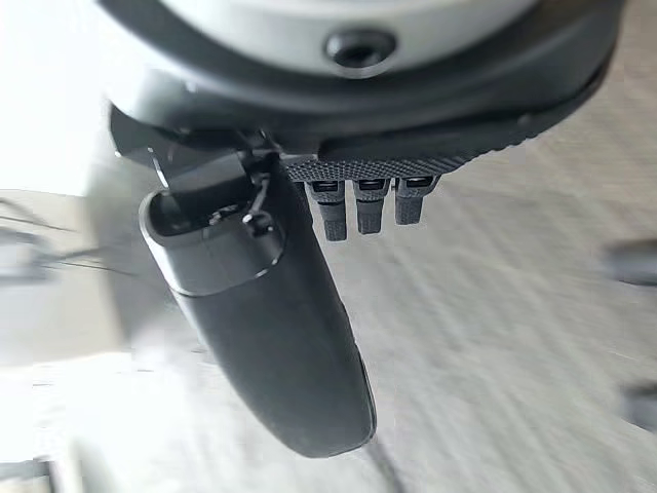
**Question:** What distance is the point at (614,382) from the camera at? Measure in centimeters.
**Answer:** approx. 47.9 cm

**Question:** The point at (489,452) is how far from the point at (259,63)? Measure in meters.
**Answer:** approx. 0.746 m

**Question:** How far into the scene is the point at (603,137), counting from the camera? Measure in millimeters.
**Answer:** approx. 490 mm

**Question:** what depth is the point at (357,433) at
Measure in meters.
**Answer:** approx. 0.088 m

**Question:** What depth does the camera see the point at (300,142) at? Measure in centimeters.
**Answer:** approx. 6.0 cm

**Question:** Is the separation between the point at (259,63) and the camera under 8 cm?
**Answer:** yes

